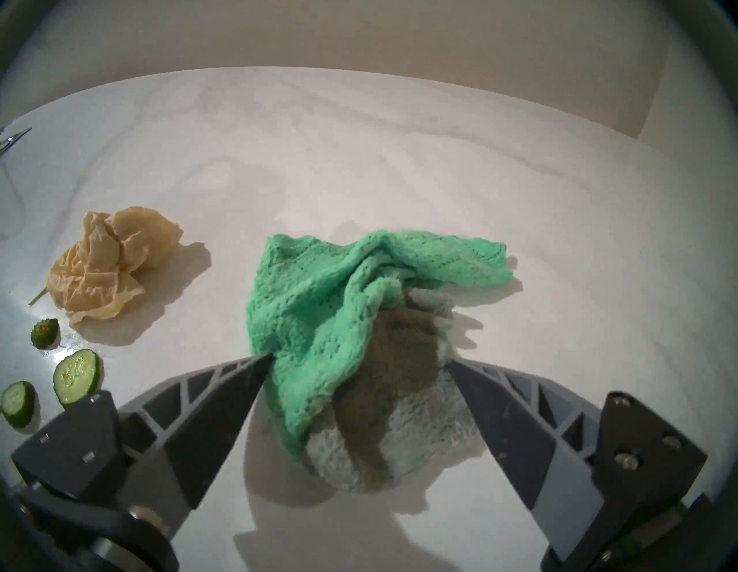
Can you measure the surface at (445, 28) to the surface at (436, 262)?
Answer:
The distance is about 30.9 in.
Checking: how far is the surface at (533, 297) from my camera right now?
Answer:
The surface at (533, 297) sits about 6.3 in away.
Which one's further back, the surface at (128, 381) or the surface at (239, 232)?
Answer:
The surface at (239, 232) is deeper.
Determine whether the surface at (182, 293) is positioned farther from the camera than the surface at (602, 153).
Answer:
nope
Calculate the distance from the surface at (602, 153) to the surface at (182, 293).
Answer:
Looks like 21.8 in.
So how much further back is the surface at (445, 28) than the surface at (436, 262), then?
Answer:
17.8 in.
